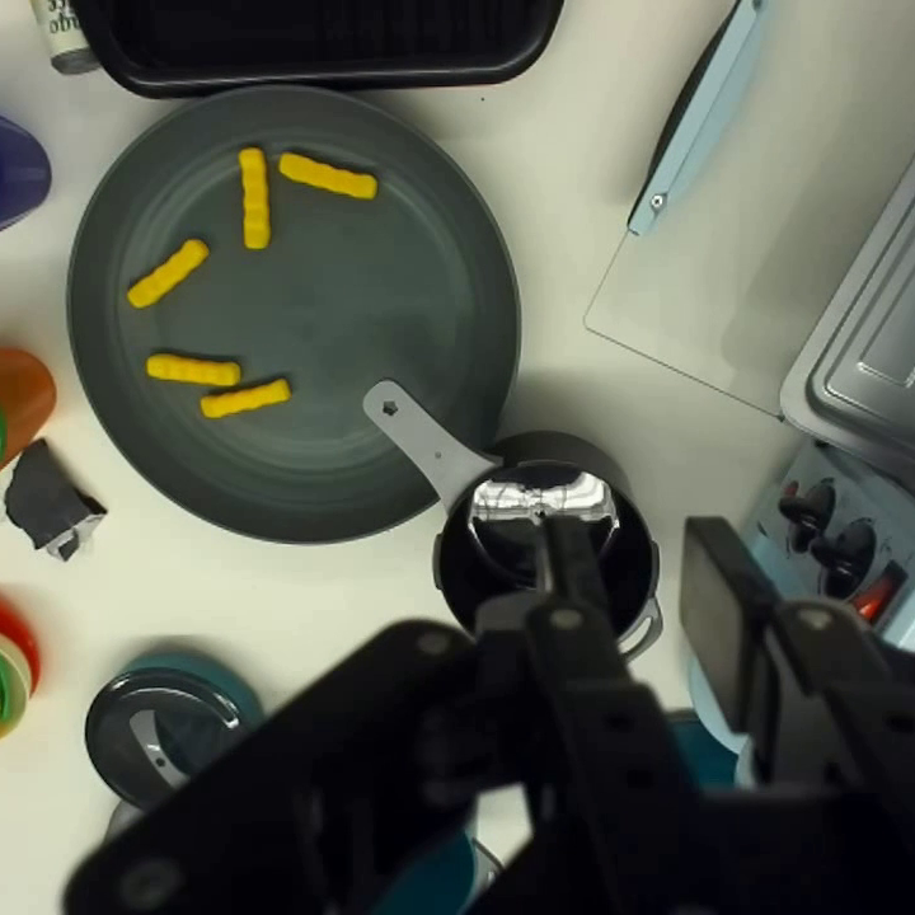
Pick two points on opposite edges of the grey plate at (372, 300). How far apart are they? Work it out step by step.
Physical span ≈ 25.1 cm
Edge pixels: (139, 471), (444, 154)
Span in the image = sqrt((444 - 139)^2 + (471 - 154)^2) = 440 px
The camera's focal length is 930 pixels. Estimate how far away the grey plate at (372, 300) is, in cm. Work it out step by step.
Depth = focal length * physical span / span in the image = 930 * 25.1 / 440 = 53.1 cm
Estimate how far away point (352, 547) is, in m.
0.589
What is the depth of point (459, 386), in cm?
54.2
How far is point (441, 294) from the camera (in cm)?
53.0
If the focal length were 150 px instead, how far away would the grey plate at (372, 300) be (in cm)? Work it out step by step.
Depth = focal length * physical span / span in the image = 150 * 25.1 / 440 = 8.6 cm
